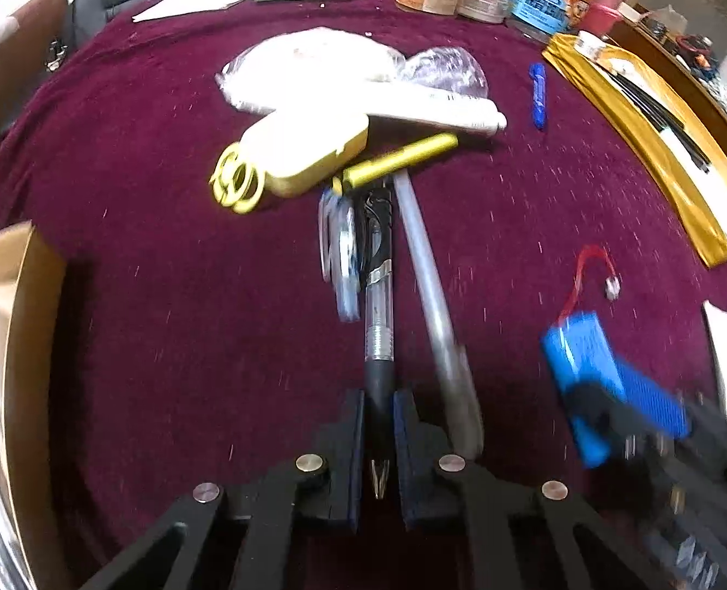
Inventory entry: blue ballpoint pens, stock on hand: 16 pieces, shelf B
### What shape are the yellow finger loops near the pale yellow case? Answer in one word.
Oval

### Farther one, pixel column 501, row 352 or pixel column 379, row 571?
pixel column 501, row 352

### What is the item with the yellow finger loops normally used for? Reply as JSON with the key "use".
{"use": "cutting"}

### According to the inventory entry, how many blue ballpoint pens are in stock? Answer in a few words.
16 pieces

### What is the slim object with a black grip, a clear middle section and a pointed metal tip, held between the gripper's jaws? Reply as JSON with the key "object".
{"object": "pen"}

